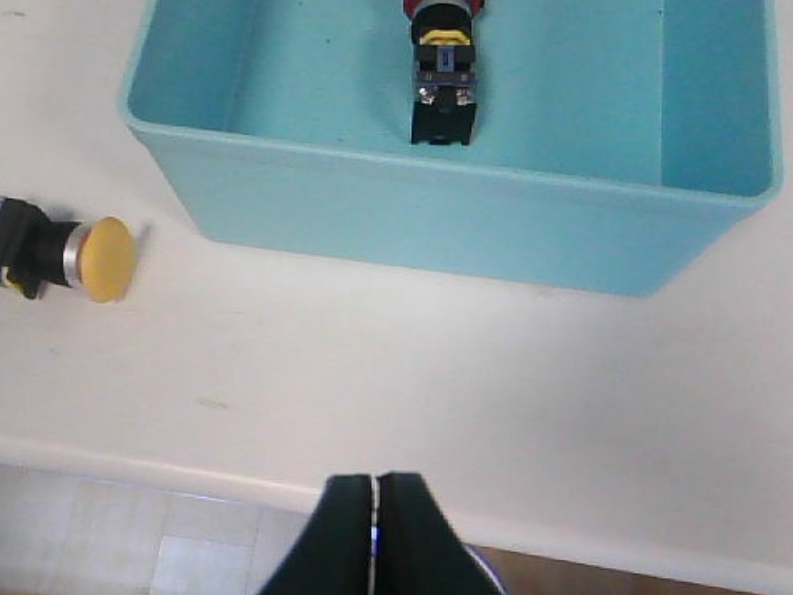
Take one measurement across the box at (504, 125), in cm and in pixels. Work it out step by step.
Real span ≈ 22.9 cm
Endpoints: (130, 125), (777, 125)
Span in the image = 777 - 130 = 647 px
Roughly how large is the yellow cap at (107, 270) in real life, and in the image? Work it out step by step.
Real span ≈ 3.6 cm
Endpoints: (107, 217), (107, 300)
Span in the image = 300 - 217 = 83 px
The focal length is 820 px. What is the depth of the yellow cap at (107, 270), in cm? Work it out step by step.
Distance from the camera = focal length × real span / span in the image = 820 × 3.6 / 83 = 35.6 cm
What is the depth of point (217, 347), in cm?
37.1
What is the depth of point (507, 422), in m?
0.36
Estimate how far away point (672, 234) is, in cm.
31.1
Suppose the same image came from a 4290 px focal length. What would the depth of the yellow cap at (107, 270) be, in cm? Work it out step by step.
Distance from the camera = focal length × real span / span in the image = 4290 × 3.6 / 83 = 186.1 cm
